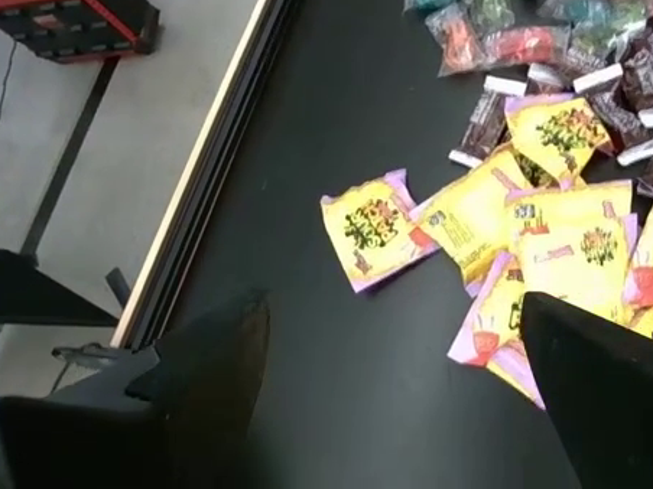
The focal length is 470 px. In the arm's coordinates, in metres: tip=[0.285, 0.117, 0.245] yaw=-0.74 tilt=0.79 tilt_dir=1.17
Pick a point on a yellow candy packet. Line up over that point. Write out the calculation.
Yellow candy packet: at (461, 221)
Spot straight below the gripper: (485, 386)
Offset right in the image ≈ -0.002 m
Offset up in the image ≈ 0.106 m
Image right, in the arm's axes = (cos(yaw), sin(yaw)) = (cos(-0.74), sin(-0.74)) = (0.738, -0.674)
Image up, in the arm's axes = (-sin(yaw), cos(yaw)) = (0.674, 0.738)
Move = offset right × image right + offset up × image up = -0.002 × (0.738, -0.674) + 0.106 × (0.674, 0.738) = (0.070, 0.080) m
Goal = tip + move = (0.285, 0.117) + (0.070, 0.080) = (0.355, 0.197) m
Length of the move = √(0.070² + 0.080²) = 0.106 m
Lined up to begin with (within 0.02 m)? 0.106 ≥ 0.02, so no
